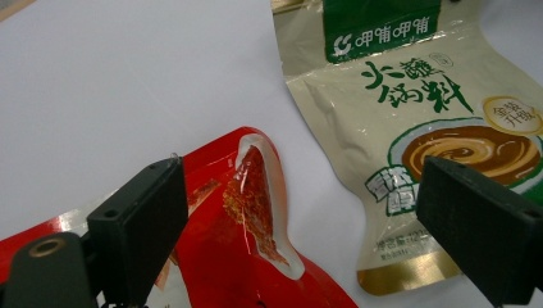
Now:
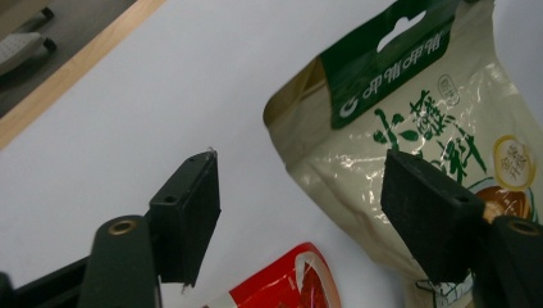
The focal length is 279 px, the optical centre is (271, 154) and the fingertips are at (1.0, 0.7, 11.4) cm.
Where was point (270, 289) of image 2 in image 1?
[211, 166]
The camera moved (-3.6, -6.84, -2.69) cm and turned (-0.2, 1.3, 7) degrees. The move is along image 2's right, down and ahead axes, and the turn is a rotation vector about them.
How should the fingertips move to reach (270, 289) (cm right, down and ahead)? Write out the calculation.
Same point in image 1: (211, 166)
Lens distortion: small
With the camera's turn undone = (211, 166) rotated by (0.2, -1.3, -7) degrees = (206, 173)
Disparity in y = 173 - 289 = -116 px
Pixels from centre = 173 - 154 = 19 px
Depth = (focal length * move down - pixels from centre * move ahead) / disparity = (279 * (-6.84) - 19 * (-2.69)) / (-116) = (-1908.36 - (-51.11)) / (-116) = -1857.25 / (-116) = 16.0 cm
Right of the camera = (x - centre x) * depth / focal length = (270 - 271) * 16.0 / 279 = -0.1 cm
Down from the camera = (y - centre y) * depth / focal length = (289 - 154) * 16.0 / 279 = 7.7 cm
Offset = (right, down, depth) - fingertips = (-0.1, 7.7, 16.0) - (1.0, 0.7, 11.4) = (-1.1, 7.0, 4.6) cm
Between the fingers? no
